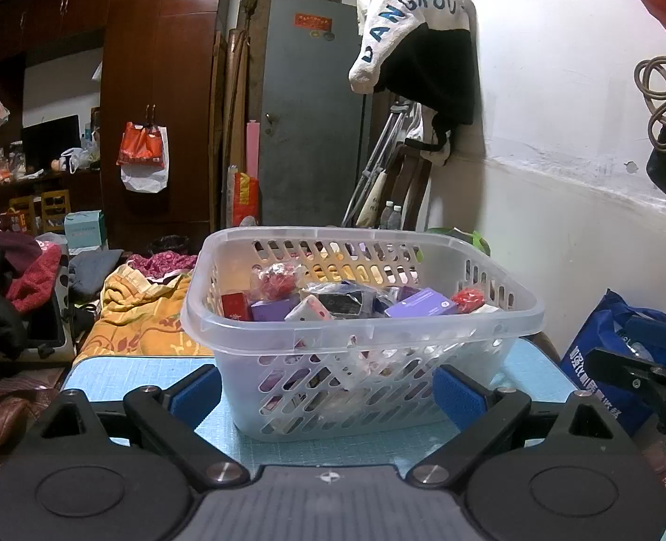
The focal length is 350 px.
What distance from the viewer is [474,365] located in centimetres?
26.7

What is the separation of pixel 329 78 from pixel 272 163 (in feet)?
2.518

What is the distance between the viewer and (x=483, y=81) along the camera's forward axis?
3.457 ft

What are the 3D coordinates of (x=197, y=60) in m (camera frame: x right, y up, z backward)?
(-0.830, 1.322, -1.776)

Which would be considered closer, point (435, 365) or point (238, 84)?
point (435, 365)

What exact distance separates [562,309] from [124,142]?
2.356 metres

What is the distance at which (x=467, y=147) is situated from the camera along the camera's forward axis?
3.946 feet

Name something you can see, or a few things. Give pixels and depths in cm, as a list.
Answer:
- light blue tabletop (139,371): 30.8 cm
- purple box (423,304): 30.1 cm
- small red box (236,306): 30.8 cm
- translucent plastic basket (359,332): 20.3 cm

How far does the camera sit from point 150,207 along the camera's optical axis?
6.759ft

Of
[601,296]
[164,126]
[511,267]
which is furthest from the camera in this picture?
[164,126]

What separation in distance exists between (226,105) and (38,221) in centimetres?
163.0

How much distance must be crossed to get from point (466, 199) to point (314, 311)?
45.33 inches

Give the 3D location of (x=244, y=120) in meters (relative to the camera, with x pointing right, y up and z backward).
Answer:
(-0.640, 1.100, -2.329)

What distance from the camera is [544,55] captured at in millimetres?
742

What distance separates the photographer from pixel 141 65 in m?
1.692

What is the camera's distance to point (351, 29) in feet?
7.052

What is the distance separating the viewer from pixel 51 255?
0.728 metres

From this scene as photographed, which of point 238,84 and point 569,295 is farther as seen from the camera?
point 238,84
